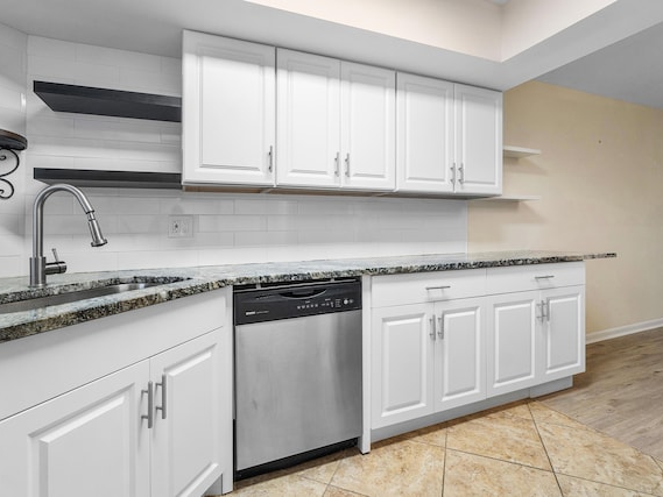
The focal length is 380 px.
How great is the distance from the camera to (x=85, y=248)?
189 cm

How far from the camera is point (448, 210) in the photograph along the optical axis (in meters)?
2.85

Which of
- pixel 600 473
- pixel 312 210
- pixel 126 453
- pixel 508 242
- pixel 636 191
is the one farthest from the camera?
pixel 636 191

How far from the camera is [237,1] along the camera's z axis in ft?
5.32

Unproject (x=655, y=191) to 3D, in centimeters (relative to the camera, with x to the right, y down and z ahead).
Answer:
(351, -62, 417)

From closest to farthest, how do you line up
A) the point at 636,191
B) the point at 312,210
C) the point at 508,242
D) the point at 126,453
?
the point at 126,453
the point at 312,210
the point at 508,242
the point at 636,191

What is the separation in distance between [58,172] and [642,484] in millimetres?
2840

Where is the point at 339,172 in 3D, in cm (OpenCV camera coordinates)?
(4, -42, 212)

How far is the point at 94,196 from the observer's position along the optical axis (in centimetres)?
191

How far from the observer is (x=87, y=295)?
161cm

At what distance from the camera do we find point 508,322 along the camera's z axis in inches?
87.5

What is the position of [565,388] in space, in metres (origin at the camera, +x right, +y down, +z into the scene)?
(1.56, 0.93, 2.56)

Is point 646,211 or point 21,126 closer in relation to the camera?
point 21,126

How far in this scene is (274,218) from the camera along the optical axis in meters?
2.30

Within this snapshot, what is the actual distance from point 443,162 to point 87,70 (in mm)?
2052

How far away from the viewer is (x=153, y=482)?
115cm

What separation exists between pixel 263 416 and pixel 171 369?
521 millimetres

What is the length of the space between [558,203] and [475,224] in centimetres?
105

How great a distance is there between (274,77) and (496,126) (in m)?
1.57

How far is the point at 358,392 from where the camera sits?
5.87 ft

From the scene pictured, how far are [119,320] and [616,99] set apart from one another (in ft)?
15.4

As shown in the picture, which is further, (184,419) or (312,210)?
(312,210)

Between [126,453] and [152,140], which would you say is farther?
[152,140]
